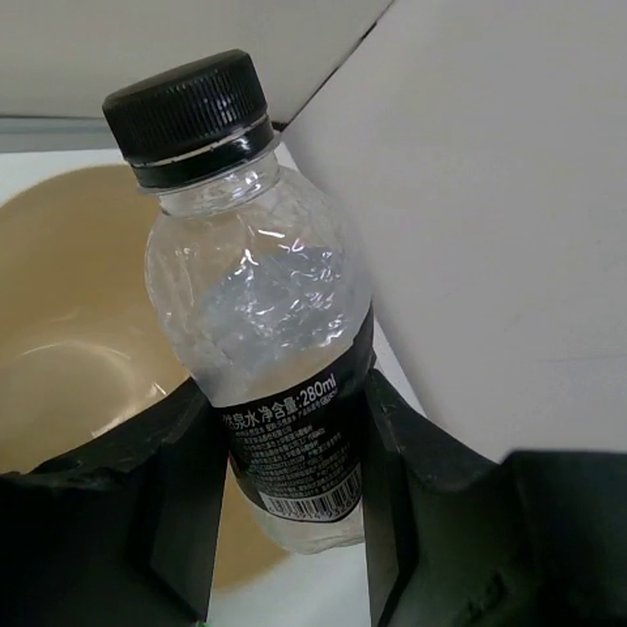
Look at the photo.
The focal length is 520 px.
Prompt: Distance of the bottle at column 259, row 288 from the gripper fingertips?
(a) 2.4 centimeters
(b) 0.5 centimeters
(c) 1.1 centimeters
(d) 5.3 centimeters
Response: d

